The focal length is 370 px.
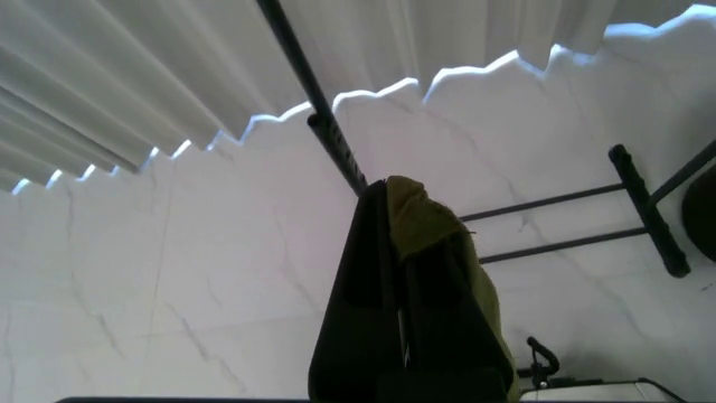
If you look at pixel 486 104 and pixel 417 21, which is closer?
pixel 417 21

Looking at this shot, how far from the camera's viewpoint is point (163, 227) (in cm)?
147.7

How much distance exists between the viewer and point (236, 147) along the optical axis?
154.4cm

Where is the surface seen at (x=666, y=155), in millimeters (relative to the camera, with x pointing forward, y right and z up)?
(1094, 942, 144)

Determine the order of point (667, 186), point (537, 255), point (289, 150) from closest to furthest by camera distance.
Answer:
point (667, 186) < point (537, 255) < point (289, 150)

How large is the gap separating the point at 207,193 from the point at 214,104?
0.357 metres

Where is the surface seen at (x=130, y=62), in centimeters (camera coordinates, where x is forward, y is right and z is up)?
(118.4, -74.7, 46.3)

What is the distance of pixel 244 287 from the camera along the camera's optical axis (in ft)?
4.207

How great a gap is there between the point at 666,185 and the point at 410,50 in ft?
2.734

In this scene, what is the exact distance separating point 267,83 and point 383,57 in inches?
17.34

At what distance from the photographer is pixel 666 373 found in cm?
89.4

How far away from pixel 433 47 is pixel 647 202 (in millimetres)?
809

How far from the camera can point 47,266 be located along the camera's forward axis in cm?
155.2

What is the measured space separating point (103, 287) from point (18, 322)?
402 mm

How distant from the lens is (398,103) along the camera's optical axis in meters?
1.424

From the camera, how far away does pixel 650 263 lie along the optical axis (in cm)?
99.1

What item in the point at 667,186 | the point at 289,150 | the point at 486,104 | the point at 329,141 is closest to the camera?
the point at 329,141

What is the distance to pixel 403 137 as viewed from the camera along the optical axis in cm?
135.8

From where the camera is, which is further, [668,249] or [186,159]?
[186,159]

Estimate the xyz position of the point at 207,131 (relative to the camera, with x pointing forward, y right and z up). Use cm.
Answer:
(154.0, -63.5, 30.2)

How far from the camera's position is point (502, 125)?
4.178ft

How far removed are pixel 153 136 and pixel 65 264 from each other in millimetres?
674
